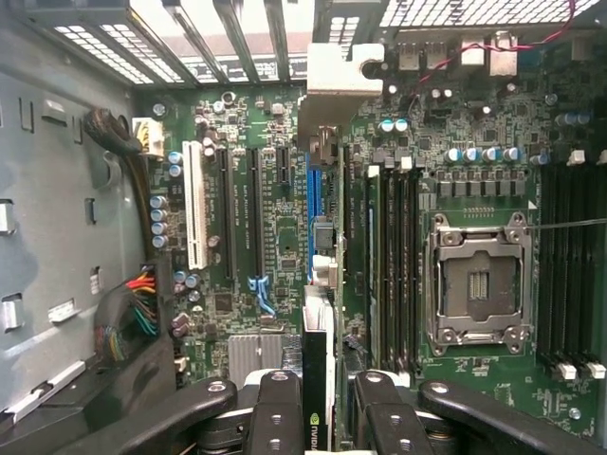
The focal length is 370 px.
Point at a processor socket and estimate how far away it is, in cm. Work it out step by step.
Pixel: (479, 267)
Opposite edges: (478, 227), (481, 343)
Span in pixels = sqrt((481 - 478)^2 + (343 - 227)^2) = 116 px
True span ≈ 8.3 cm
Depth = focal length * true span / span in pixels = 370 * 8.3 / 116 = 26.5 cm
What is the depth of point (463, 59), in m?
0.226
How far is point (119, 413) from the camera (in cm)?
17.8
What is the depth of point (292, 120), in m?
0.257
